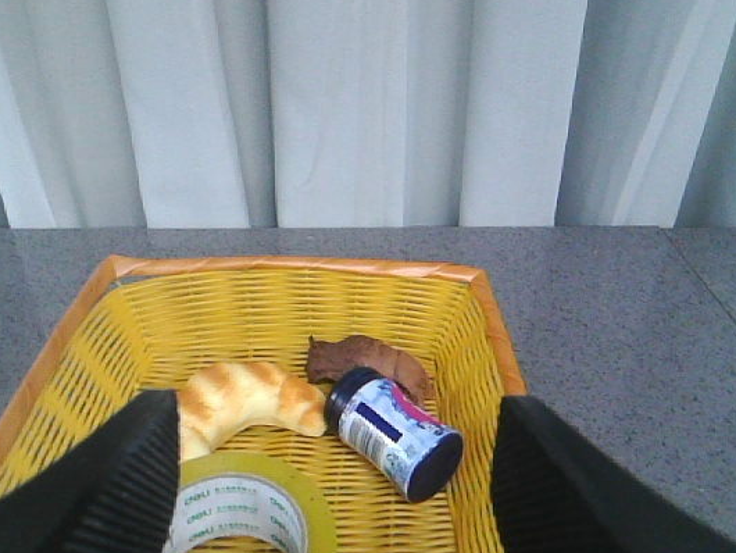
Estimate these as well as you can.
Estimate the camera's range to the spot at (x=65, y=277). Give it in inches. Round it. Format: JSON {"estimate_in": 24}
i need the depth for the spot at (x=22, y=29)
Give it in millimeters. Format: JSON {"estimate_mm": 583}
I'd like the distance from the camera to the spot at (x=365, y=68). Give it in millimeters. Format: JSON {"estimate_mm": 595}
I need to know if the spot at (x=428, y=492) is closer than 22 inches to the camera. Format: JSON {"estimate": true}
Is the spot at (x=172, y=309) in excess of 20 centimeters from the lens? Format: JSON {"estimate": true}
